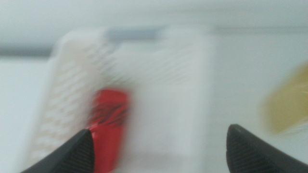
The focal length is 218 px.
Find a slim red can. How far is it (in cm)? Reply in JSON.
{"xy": [110, 126], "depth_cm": 34.5}
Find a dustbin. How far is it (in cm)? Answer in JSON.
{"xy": [144, 96], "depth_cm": 36.9}
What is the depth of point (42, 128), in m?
0.252
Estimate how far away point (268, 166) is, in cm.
8.0
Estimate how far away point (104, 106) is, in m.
0.358
